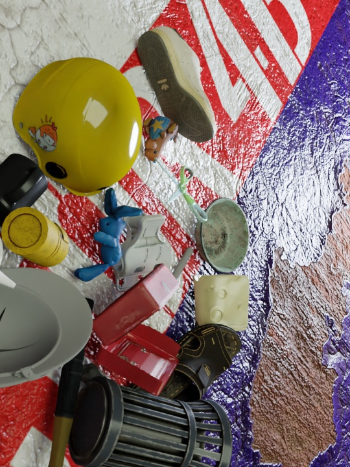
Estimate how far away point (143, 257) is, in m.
1.066
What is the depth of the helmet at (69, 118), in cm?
98.3
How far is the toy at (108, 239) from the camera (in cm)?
102.6
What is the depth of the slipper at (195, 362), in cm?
111.3
